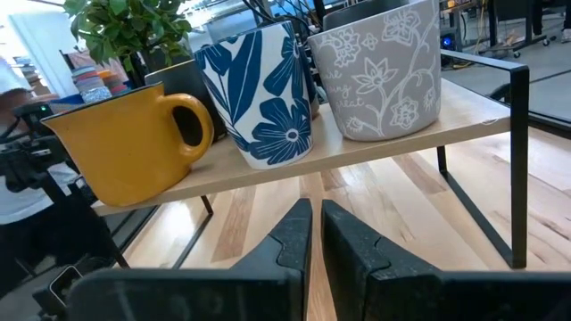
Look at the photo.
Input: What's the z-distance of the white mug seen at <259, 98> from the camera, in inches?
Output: ~8.9 in
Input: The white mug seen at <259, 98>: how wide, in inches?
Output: ~3.0 in
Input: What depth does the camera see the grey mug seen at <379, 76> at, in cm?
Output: ~20.9 cm
